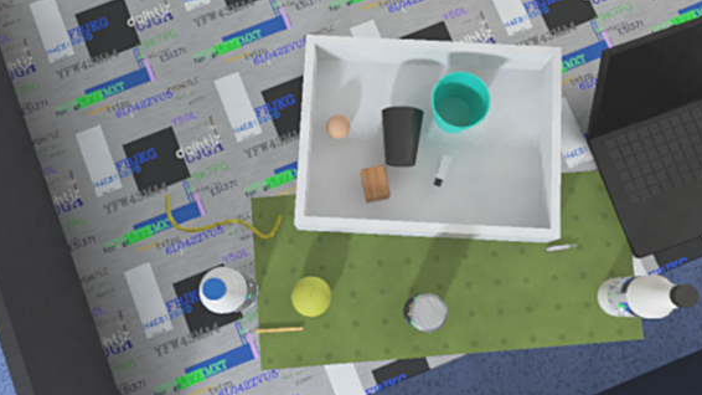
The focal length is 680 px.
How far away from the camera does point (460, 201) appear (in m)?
1.107

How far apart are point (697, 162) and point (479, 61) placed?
38.9 centimetres

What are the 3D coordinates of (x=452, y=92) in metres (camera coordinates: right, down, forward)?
(0.165, -0.171, 1.113)

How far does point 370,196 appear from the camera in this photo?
1063mm

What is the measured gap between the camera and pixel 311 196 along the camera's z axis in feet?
3.638

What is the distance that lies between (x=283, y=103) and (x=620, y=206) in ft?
1.881

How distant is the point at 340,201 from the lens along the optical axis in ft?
3.634

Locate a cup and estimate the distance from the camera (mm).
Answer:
[401,134], 1060 mm

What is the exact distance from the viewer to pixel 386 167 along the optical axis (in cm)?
111.6

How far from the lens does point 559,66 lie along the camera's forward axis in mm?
1066

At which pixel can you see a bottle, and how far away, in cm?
[645, 296], 92.9 cm

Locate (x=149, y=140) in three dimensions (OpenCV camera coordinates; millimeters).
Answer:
(-332, -93, 1126)

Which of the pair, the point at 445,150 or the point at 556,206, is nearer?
the point at 556,206

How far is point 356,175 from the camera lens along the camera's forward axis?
1114 mm

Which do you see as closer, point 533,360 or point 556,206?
point 556,206

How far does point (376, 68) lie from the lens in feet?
3.743

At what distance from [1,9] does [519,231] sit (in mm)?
933

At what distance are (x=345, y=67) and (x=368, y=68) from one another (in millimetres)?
39
